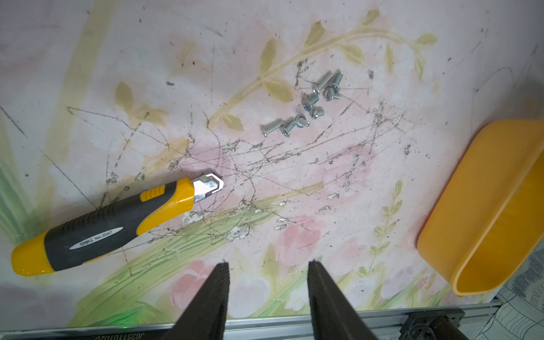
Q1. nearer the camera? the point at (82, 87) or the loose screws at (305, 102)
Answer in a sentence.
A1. Of the point at (82, 87) and the loose screws at (305, 102), nearest the camera position is the point at (82, 87).

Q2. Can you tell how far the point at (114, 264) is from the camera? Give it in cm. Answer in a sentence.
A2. Seen from the camera, the point at (114, 264) lies at a depth of 18.3 cm.

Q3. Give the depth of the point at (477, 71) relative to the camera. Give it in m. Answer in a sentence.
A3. The range from the camera to the point at (477, 71) is 0.232 m.

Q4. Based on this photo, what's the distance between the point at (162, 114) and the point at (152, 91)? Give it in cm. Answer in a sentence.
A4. The point at (162, 114) and the point at (152, 91) are 1.7 cm apart.

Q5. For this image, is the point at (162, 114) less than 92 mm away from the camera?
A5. no

